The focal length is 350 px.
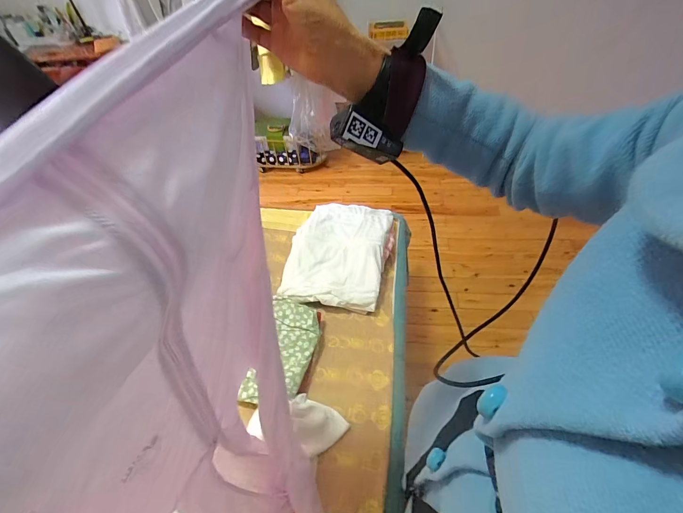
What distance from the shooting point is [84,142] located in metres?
0.203

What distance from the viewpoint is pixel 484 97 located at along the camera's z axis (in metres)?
0.327

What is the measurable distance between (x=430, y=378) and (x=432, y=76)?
1.269 metres

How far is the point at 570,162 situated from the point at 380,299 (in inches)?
29.57

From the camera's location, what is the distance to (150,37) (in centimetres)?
22.1

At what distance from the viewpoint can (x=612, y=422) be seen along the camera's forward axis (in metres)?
0.147

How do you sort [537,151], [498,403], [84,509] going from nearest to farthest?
[498,403] < [537,151] < [84,509]

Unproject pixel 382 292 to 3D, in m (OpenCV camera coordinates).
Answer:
(0.121, 0.104, 1.020)

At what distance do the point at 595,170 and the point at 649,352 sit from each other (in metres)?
0.161

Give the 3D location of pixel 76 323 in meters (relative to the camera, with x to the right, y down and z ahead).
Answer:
(-0.144, 0.036, 0.188)

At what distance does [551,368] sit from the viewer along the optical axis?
0.605 ft

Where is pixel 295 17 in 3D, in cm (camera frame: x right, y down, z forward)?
(-3.8, -19.3, 28.1)

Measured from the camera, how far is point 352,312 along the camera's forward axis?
3.241 feet

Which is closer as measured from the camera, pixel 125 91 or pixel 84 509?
pixel 125 91

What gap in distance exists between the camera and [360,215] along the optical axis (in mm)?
1189

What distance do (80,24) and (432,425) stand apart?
9.331 ft

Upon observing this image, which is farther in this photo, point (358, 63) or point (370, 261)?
point (370, 261)

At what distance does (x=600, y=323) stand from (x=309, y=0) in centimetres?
30.0

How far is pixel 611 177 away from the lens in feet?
0.821

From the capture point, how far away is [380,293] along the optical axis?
1016 millimetres

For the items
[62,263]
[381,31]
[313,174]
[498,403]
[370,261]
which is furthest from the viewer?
[313,174]

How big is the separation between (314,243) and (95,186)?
2.951 feet

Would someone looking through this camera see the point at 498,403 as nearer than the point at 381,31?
Yes
